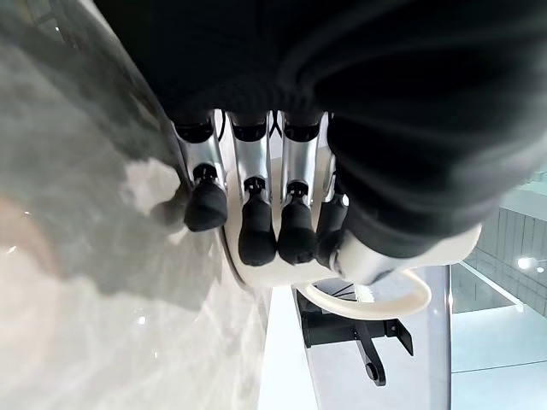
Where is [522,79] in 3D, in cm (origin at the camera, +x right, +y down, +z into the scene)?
(3.6, -2.1, 3.9)

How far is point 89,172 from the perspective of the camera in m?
0.07

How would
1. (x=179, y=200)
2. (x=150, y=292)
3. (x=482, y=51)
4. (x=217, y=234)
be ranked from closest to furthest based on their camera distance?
(x=482, y=51)
(x=150, y=292)
(x=179, y=200)
(x=217, y=234)

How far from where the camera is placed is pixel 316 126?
115 millimetres

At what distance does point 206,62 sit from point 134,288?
62 mm

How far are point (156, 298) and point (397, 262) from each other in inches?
3.03

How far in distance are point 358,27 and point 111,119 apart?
6.8 centimetres

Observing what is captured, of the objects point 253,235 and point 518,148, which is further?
point 253,235

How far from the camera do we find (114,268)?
2.70 inches

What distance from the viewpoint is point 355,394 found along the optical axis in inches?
24.82

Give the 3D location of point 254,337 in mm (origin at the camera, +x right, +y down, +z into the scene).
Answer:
(-18, 81, 187)

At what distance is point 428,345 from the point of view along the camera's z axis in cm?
58.2

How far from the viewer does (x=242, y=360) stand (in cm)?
15.4

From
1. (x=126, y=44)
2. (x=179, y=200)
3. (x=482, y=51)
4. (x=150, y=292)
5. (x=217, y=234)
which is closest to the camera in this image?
(x=482, y=51)

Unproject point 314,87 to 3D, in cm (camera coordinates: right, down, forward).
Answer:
(0.8, -3.1, 6.0)

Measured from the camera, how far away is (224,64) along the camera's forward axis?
62 millimetres

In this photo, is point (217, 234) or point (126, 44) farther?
point (217, 234)

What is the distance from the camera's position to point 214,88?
0.07 meters

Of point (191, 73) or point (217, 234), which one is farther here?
point (217, 234)

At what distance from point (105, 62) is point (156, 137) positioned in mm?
27

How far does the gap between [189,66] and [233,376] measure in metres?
0.14

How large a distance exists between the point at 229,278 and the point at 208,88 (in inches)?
4.35

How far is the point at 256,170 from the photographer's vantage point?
0.13 meters
